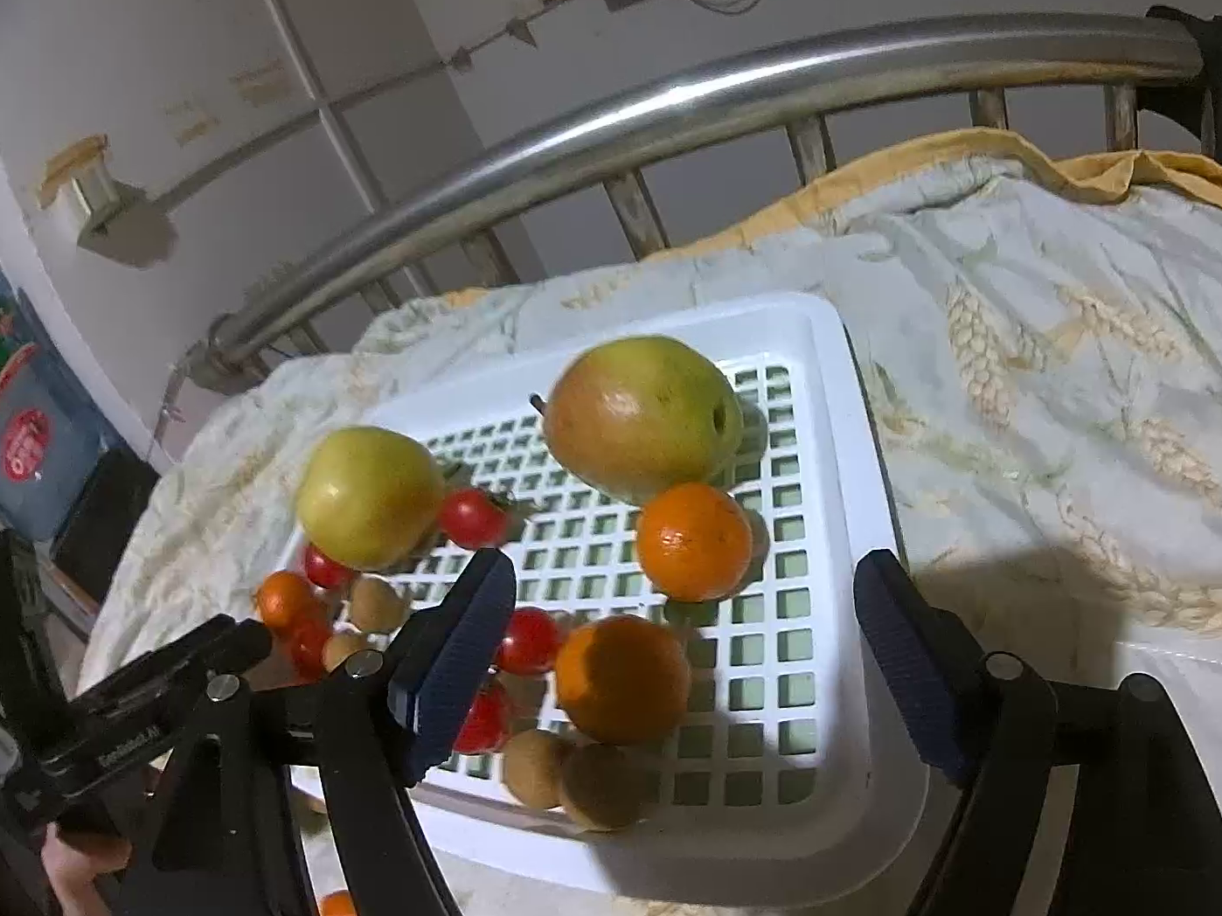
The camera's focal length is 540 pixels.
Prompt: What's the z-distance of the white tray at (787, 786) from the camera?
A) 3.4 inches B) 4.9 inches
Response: B

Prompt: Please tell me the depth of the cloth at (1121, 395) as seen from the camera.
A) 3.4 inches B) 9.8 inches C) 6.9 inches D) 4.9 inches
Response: C

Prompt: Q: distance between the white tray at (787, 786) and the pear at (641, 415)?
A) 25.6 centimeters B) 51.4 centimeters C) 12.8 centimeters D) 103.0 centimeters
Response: C

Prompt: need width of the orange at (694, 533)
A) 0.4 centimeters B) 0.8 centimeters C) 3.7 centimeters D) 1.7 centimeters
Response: C

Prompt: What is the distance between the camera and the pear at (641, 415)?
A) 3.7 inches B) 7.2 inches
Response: B

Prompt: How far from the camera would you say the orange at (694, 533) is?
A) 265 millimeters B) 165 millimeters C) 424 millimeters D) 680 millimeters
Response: B

